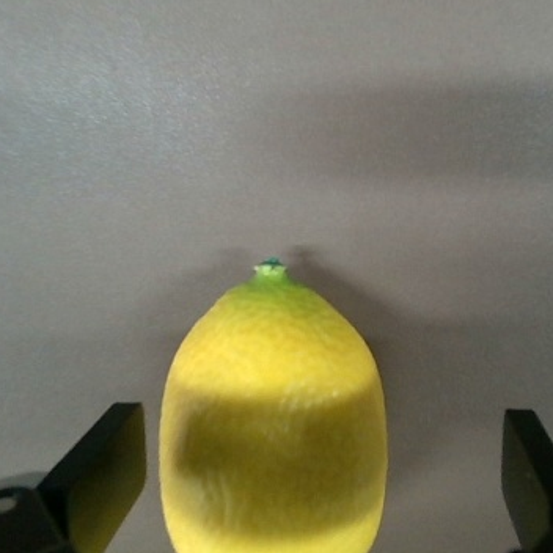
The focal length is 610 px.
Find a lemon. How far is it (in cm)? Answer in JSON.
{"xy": [272, 424], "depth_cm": 14.4}
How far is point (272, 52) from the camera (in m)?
0.185
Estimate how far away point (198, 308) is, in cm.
19.6
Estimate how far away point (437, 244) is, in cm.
19.5
